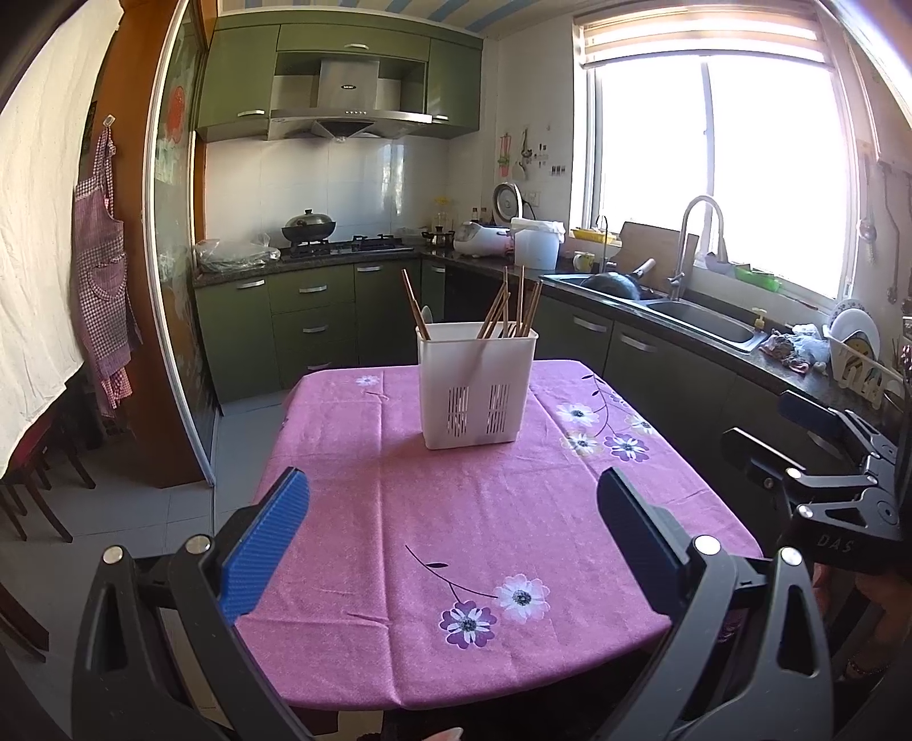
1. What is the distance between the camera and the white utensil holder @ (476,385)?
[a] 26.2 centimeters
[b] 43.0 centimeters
b
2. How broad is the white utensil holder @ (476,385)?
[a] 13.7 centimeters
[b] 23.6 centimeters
a
